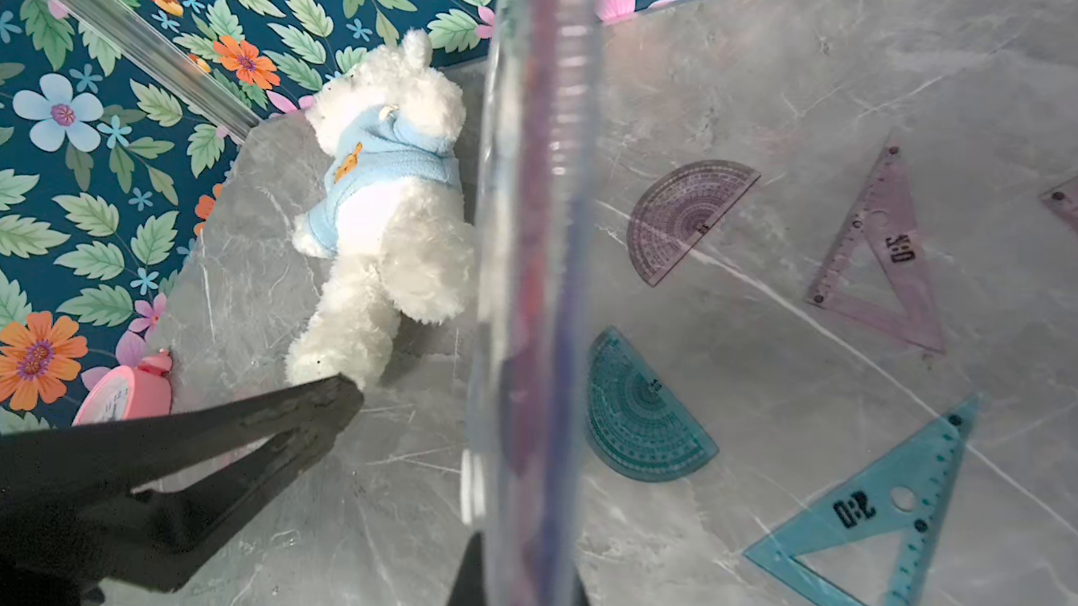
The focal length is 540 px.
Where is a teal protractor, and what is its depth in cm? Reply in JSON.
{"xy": [647, 435], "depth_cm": 32.0}
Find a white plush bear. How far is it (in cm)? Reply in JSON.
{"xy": [411, 264], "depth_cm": 32.0}
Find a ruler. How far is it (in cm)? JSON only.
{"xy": [861, 512], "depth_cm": 25.5}
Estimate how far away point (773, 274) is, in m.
0.326
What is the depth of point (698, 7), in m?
0.455
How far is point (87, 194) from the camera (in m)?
0.685
